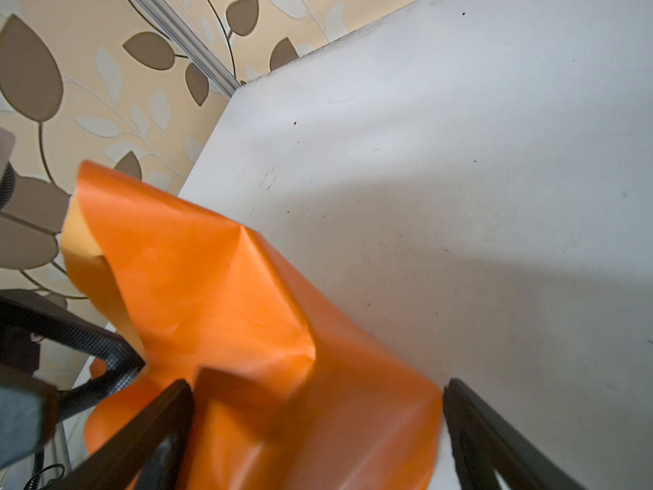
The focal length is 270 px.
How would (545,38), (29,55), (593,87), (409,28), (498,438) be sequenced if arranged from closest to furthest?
(498,438) < (593,87) < (545,38) < (409,28) < (29,55)

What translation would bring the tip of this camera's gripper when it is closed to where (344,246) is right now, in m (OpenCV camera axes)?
(0.021, -0.048, 0.163)

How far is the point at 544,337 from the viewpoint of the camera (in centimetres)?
15.3

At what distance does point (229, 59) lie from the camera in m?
0.62

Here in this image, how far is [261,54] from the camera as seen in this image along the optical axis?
1.900 feet

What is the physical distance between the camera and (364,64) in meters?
0.37

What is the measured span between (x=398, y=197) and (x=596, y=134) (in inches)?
5.10

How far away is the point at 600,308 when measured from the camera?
5.74 inches

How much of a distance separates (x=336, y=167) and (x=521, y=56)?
18.5 cm

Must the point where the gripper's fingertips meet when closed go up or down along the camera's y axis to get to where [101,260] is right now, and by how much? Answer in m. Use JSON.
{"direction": "up", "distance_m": 0.044}

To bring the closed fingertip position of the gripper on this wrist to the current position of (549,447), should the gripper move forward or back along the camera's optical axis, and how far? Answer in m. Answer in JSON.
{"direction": "forward", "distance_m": 0.041}

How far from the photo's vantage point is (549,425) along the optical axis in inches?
5.48

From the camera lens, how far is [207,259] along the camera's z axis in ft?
0.27

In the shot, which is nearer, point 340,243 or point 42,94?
point 340,243

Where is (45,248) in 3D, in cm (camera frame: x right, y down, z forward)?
(-51.9, 0.5, 48.6)

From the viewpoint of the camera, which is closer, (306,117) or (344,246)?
(344,246)

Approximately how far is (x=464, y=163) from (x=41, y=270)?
2.281 feet

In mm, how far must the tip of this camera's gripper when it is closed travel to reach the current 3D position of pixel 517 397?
121

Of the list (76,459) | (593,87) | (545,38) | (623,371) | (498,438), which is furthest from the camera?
(76,459)

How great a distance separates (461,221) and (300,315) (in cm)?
17.1

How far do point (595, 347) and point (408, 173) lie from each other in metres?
0.17

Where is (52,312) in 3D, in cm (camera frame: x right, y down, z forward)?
(-14.3, 3.3, 13.8)

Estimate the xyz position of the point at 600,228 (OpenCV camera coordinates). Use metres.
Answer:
(0.154, -0.009, 0.159)

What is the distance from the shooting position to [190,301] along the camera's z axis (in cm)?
8.5

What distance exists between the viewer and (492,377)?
0.521ft

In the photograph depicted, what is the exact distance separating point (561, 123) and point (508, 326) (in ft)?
0.46
